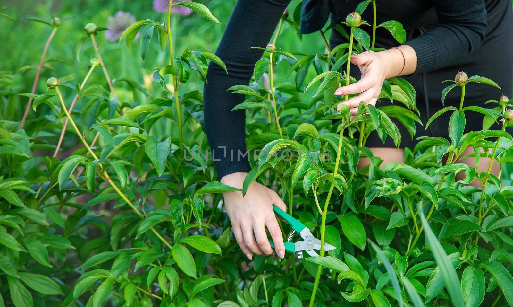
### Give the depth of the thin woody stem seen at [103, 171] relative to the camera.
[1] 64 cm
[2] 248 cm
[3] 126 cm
3

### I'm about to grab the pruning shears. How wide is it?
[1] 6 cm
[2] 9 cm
1

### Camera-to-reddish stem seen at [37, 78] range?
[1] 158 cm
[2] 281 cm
1

